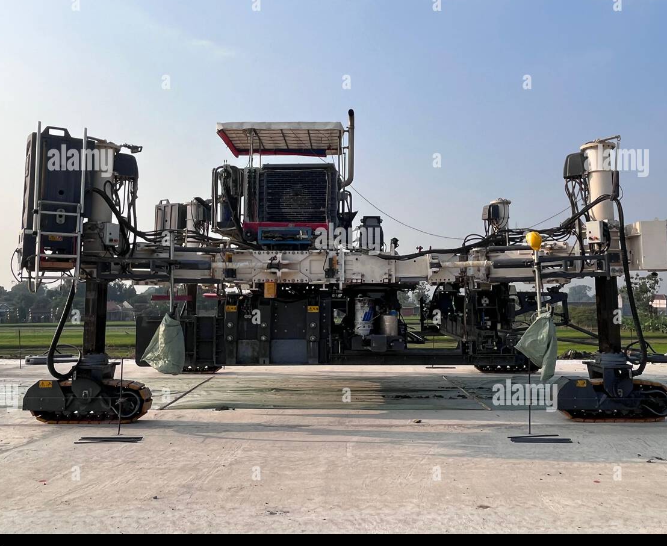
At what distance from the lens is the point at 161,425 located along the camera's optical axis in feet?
24.2

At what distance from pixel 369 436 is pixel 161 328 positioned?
3229 mm

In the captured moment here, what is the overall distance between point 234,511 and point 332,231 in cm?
573

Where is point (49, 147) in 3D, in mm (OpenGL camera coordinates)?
(-3943, 1750, -7476)

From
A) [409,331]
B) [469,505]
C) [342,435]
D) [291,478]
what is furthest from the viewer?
[409,331]

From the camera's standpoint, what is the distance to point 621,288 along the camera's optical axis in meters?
8.55

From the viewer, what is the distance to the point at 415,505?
4.23m

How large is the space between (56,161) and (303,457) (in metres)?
5.29

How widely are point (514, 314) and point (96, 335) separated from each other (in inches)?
267

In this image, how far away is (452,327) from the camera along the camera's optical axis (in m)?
9.47

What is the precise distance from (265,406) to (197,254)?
2.73m

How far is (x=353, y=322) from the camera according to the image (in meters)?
9.35

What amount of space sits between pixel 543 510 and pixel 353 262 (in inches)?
195

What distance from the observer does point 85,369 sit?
753 cm

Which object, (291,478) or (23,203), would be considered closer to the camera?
(291,478)

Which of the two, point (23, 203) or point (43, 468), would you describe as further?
point (23, 203)

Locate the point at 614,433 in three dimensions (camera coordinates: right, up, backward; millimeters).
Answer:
(3558, -2031, -6645)

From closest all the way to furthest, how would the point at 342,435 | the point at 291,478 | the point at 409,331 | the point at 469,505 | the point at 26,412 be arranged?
the point at 469,505 → the point at 291,478 → the point at 342,435 → the point at 26,412 → the point at 409,331

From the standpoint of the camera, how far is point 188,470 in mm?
5254

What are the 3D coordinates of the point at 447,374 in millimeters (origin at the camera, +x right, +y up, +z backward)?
(2833, -2508, -13136)

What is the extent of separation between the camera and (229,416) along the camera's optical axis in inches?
315

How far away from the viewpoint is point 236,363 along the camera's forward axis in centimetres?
880

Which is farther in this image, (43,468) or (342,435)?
(342,435)
